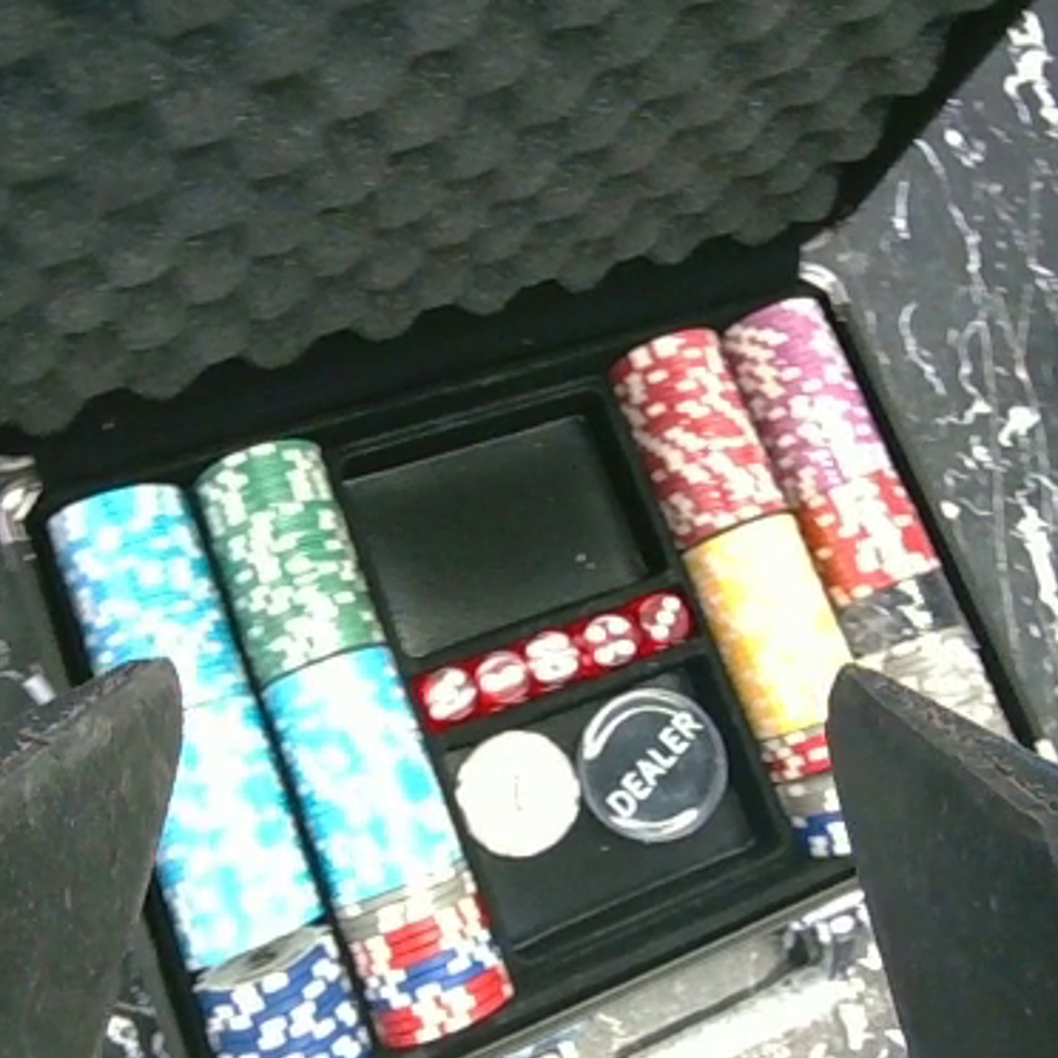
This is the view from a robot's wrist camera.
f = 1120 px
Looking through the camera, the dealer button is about 37 cm away.
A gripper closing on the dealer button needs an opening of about 5 cm.
